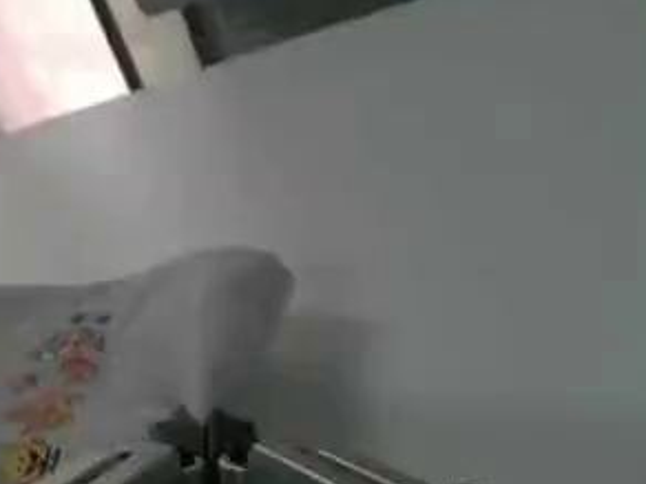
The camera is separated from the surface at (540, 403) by 0.232 m.
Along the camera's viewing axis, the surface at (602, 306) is 0.258 m out.
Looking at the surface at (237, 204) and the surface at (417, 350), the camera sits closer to the surface at (417, 350).
